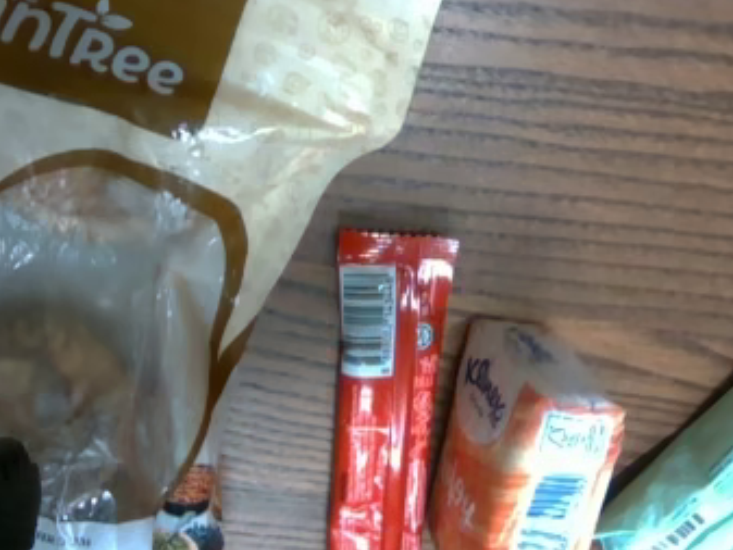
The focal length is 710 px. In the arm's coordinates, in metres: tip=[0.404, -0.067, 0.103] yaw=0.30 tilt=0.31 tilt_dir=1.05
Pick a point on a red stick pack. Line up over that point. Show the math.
Red stick pack: at (392, 268)
Going straight down, the gripper lands at: (304, 257)
Offset right in the image ≈ 0.022 m
Offset up in the image ≈ -0.002 m
Image right, in the arm's axes = (cos(yaw), sin(yaw)) = (cos(0.30), sin(0.30)) = (0.955, 0.296)
Image up, in the arm's axes = (-sin(yaw), cos(yaw)) = (-0.296, 0.955)
Move = offset right × image right + offset up × image up = 0.022 × (0.955, 0.296) + (-0.002) × (-0.296, 0.955) = (0.022, 0.005) m
Goal = tip + move = (0.404, -0.067) + (0.022, 0.005) = (0.426, -0.062) m
Distance to move = √(0.022² + 0.005²) = 0.023 m
Lined up to begin with (within 0.02 m)? 0.023 ≥ 0.02, so no
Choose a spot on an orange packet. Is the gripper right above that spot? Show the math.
Orange packet: at (533, 442)
Going straight down, the gripper lands at: (304, 257)
Offset right in the image ≈ 0.049 m
Offset up in the image ≈ -0.035 m
Image right, in the arm's axes = (cos(yaw), sin(yaw)) = (cos(0.30), sin(0.30)) = (0.955, 0.296)
Image up, in the arm's axes = (-sin(yaw), cos(yaw)) = (-0.296, 0.955)
Move = offset right × image right + offset up × image up = 0.049 × (0.955, 0.296) + (-0.035) × (-0.296, 0.955) = (0.057, -0.019) m
Goal = tip + move = (0.404, -0.067) + (0.057, -0.019) = (0.461, -0.086) m
Distance to move = √(0.057² + (-0.019)²) = 0.060 m
Lined up (within 0.02 m)? 0.060 ≥ 0.02, so no
